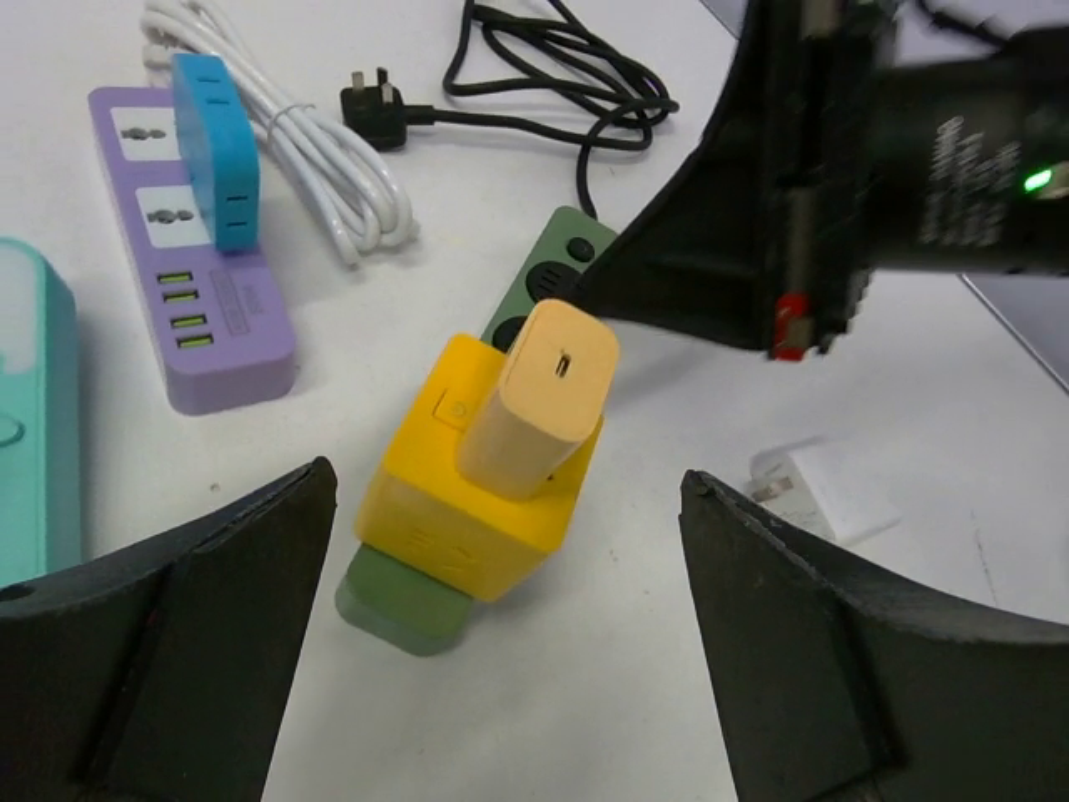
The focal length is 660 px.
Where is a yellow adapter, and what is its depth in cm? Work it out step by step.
Location: (476, 538)
Endpoints: (416, 399), (582, 482)
Size in pixels = √((582 − 416)² + (482 − 399)²) = 186 px
Real size ≈ 5.7 cm
Distance = focal length × real size / size in pixels = 660 × 5.7 / 186 = 20.2 cm
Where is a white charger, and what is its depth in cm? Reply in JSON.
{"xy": [807, 483], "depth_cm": 32.4}
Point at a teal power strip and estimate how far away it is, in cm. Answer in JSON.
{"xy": [39, 324], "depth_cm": 21.1}
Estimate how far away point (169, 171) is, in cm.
28.0
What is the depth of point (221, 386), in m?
0.25
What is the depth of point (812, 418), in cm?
39.9
